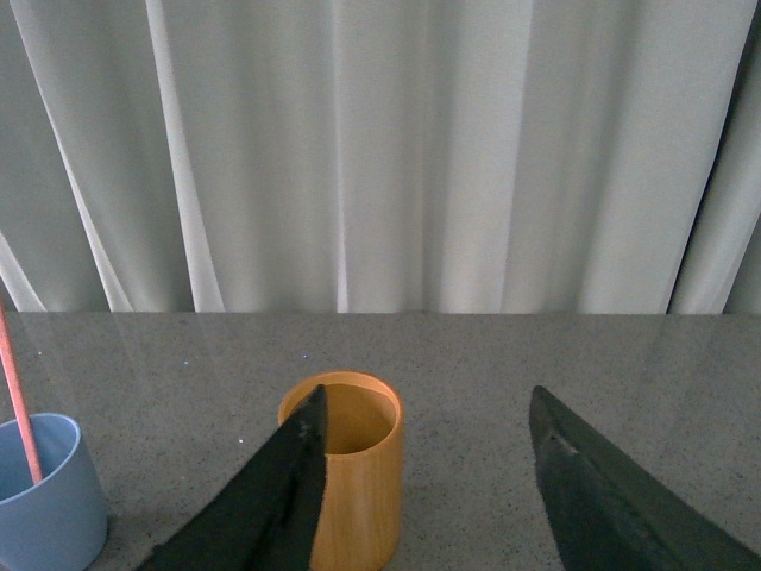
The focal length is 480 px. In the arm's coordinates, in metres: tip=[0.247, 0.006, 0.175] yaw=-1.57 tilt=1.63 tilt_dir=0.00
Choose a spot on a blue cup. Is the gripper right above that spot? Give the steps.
Blue cup: at (54, 518)
Going straight down, the gripper lands: below the image
Error right in the image ≈ -0.225 m
Error up in the image ≈ 0.125 m
Image right, in the arm's axes = (cos(yaw), sin(yaw)) = (cos(-1.57), sin(-1.57)) = (0.001, -1.000)
Image up, in the arm's axes = (-sin(yaw), cos(yaw)) = (1.000, 0.001)
Move = error right × image right + error up × image up = -0.225 × (0.001, -1.000) + 0.125 × (1.000, 0.001) = (0.125, 0.225) m
Target = tip + move = (0.247, 0.006) + (0.125, 0.225) = (0.372, 0.231) m
Distance to move = √(0.125² + 0.225²) = 0.257 m
Lined up (within 0.02 m)? 0.257 ≥ 0.02, so no
